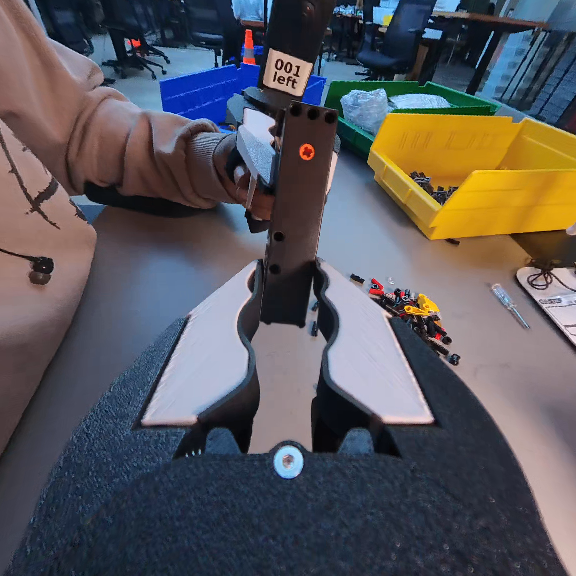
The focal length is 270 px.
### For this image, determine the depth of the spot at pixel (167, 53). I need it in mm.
The camera is 4544 mm from the spot at pixel (167, 53).

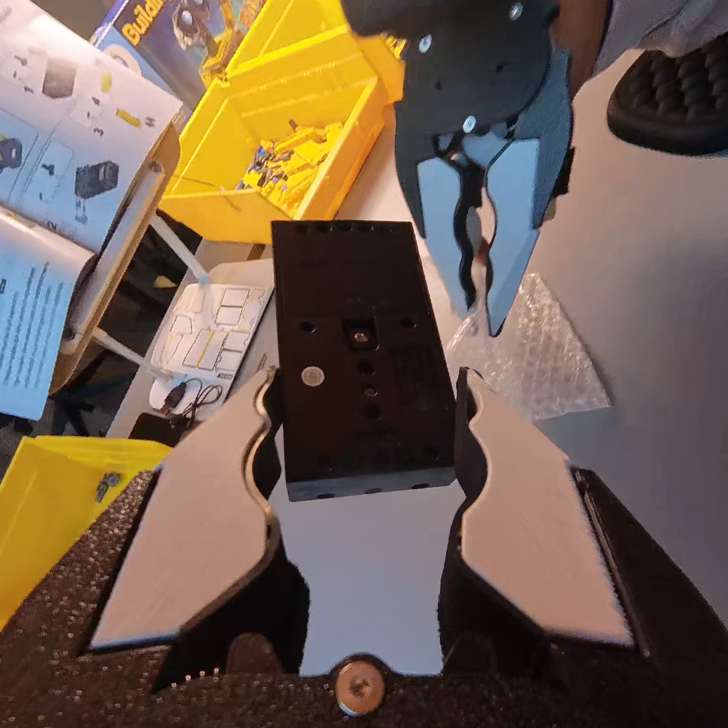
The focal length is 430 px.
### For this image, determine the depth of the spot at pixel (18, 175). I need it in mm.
The camera is 401 mm from the spot at pixel (18, 175).

